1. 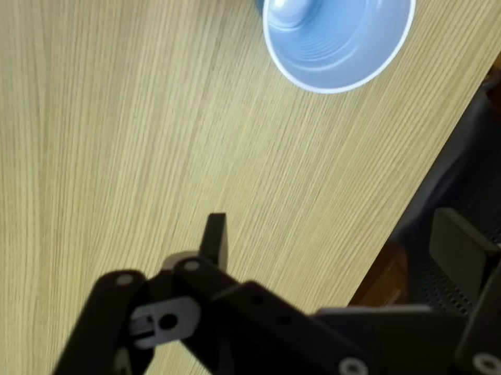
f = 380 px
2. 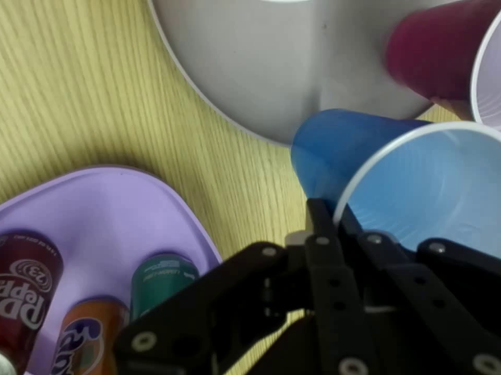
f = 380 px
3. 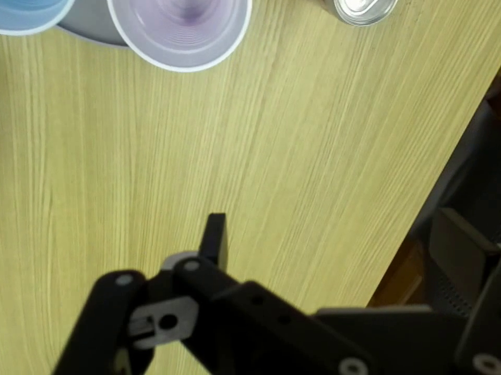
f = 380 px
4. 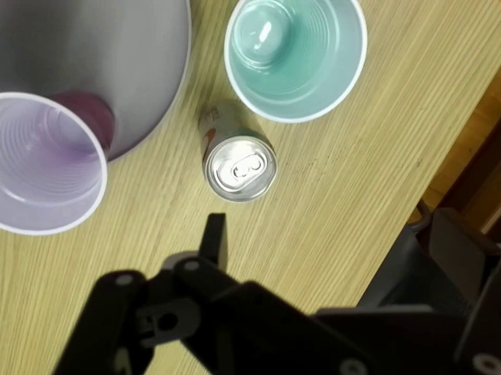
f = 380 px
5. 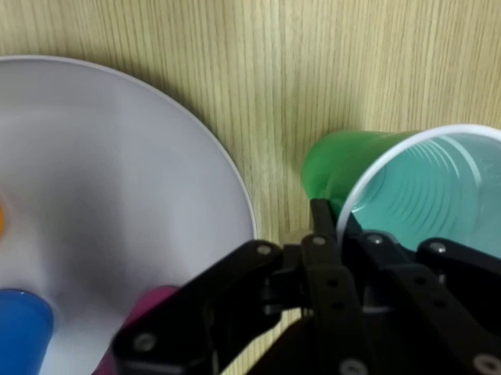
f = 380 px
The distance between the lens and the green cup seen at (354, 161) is 15.9 centimeters.
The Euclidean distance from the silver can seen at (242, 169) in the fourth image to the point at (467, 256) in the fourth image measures 17.8 centimeters.
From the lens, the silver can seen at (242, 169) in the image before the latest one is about 28.6 centimeters away.
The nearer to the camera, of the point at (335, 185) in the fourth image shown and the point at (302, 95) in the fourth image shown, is the point at (302, 95) in the fourth image shown.
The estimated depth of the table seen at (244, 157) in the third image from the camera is 46.7 centimeters.
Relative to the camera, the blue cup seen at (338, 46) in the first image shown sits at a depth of 28.4 centimeters.
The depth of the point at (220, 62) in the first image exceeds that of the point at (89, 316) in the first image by 24.6 centimeters.
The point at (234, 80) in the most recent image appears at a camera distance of 25.4 centimeters.
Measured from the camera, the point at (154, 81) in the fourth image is 34.3 centimeters away.
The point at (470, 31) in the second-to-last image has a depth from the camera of 36.6 centimeters.
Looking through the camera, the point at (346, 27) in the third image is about 39.2 centimeters away.
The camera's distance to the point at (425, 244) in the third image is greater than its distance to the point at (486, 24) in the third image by 54.2 centimeters.
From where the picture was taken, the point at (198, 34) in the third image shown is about 32.4 centimeters away.
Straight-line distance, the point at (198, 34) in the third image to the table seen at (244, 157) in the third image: 17.4 centimeters.
